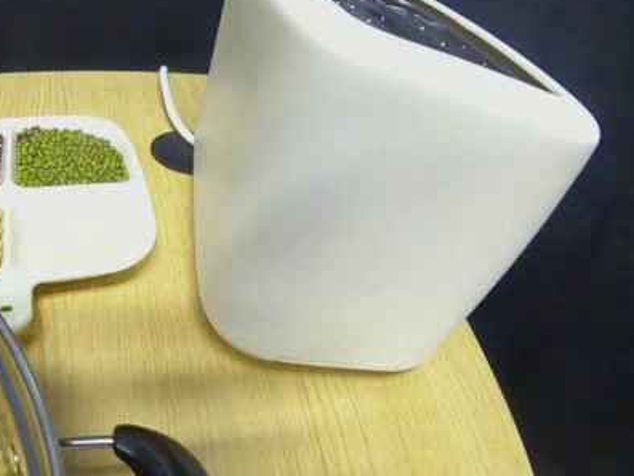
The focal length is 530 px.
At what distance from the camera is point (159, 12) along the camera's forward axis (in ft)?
1.638

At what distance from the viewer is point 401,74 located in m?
0.160

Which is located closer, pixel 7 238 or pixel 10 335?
pixel 10 335

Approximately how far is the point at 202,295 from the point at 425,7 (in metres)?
0.227

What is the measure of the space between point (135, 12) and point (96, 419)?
47.2cm

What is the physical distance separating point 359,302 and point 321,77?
112 millimetres

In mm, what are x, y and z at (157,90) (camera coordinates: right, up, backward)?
(-129, 152, -443)

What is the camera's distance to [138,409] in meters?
0.199

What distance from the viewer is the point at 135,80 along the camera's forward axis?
45.3 centimetres

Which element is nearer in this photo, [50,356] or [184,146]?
[50,356]

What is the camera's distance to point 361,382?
0.835ft

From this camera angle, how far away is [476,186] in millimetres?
192

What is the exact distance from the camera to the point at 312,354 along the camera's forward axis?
24.4 centimetres

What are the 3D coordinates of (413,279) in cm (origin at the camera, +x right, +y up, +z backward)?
(4.2, -1.8, -22.7)

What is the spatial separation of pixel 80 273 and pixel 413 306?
0.159m

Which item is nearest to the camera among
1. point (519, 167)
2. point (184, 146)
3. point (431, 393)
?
point (519, 167)

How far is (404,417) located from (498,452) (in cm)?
6.3

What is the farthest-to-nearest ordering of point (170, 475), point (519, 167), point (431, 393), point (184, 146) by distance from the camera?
point (184, 146) → point (431, 393) → point (519, 167) → point (170, 475)

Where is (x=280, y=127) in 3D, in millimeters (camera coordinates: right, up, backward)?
(-10, 43, -183)

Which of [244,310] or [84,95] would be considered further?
[84,95]

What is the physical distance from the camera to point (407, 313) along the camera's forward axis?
24.1 cm

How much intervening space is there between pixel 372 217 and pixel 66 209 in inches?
6.71

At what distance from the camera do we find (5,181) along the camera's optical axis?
26.9 centimetres
